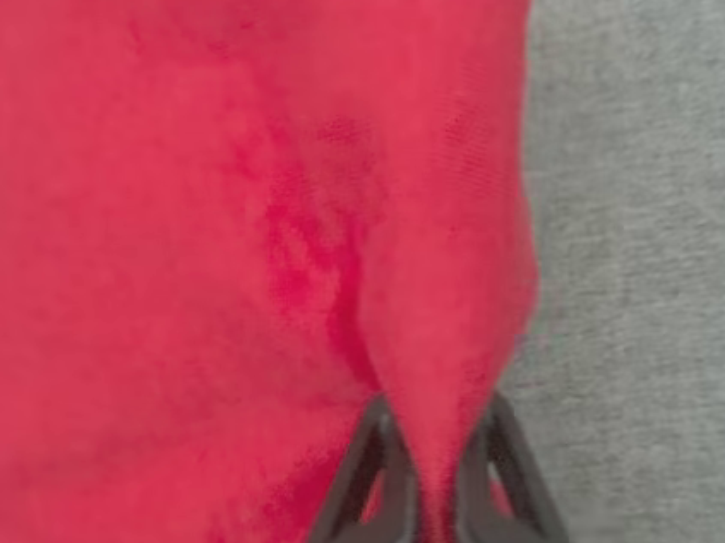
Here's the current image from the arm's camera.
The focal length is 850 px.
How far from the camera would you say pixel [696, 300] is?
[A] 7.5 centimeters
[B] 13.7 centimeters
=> [B]
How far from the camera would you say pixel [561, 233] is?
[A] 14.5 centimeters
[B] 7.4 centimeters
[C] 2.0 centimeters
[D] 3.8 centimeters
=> [A]
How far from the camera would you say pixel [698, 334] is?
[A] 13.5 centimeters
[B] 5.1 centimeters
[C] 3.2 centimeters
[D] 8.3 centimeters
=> [A]
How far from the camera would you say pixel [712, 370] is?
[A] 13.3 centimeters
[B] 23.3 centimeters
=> [A]
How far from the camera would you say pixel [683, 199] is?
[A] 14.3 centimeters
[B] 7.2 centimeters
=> [A]
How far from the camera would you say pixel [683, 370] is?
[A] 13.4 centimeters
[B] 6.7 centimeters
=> [A]
